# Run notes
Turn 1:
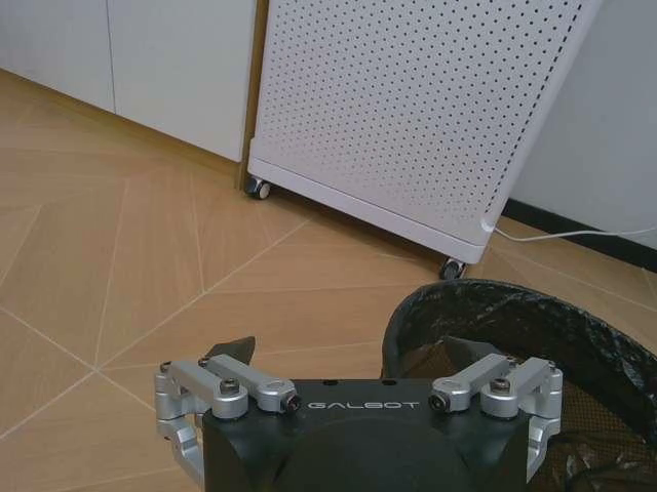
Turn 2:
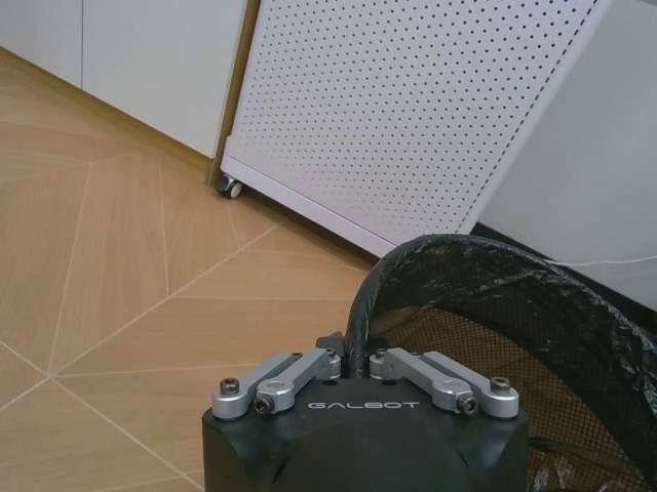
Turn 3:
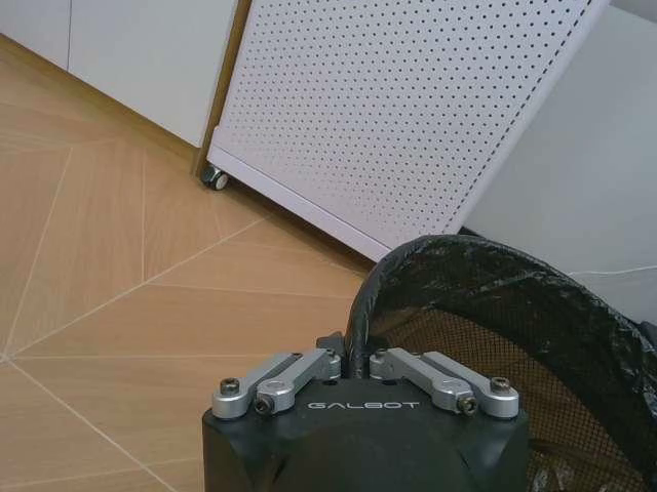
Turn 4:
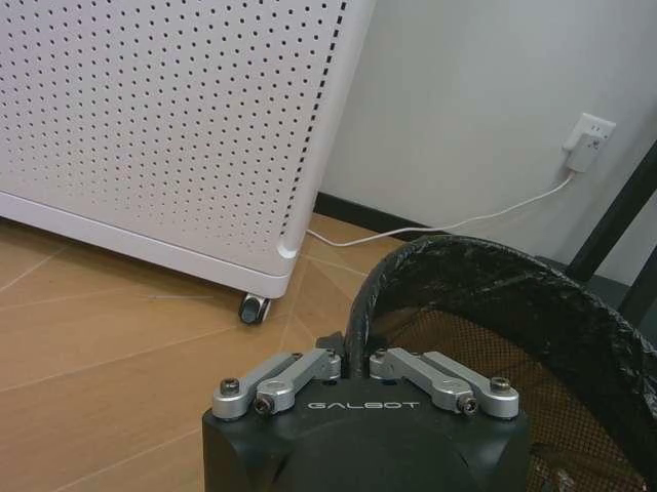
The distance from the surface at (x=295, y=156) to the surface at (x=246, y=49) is 133 mm.
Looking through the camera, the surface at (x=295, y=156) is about 517 mm away.
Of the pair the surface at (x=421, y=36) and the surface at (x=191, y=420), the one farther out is the surface at (x=421, y=36).
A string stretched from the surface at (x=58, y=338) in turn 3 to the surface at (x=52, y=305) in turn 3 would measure 58 mm.
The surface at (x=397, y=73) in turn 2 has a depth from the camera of 698 mm.
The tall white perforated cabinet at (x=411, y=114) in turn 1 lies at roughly 731 mm from the camera.
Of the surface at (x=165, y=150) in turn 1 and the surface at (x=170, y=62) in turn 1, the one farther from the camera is the surface at (x=165, y=150) in turn 1.
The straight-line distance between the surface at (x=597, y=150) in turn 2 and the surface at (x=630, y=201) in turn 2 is 162 mm.
